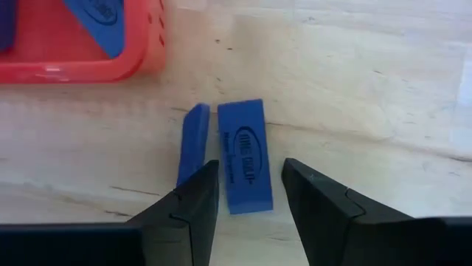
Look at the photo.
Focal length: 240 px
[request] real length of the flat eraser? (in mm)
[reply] 49
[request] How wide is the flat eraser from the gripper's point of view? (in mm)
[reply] 19
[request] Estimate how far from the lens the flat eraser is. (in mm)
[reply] 104
